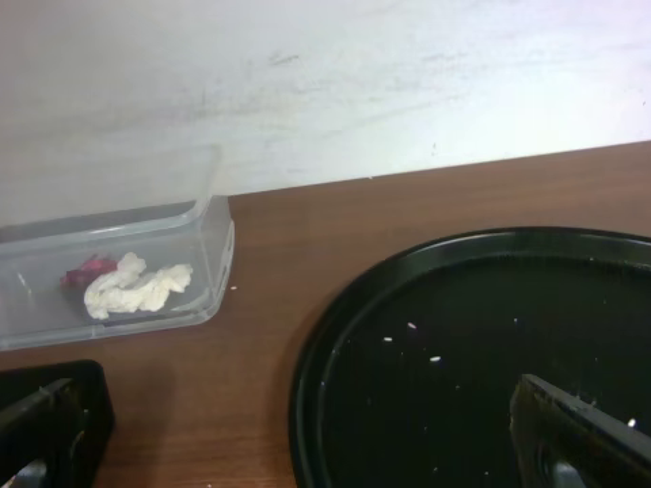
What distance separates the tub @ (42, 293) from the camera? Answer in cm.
Approximately 37.7cm.

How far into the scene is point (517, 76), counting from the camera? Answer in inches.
Approximately 21.9in.

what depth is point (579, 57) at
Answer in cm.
Approximately 54.9cm.

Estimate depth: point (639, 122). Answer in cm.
Approximately 59.4cm.

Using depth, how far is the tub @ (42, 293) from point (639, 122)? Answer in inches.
Approximately 28.5in.

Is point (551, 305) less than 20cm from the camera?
No.

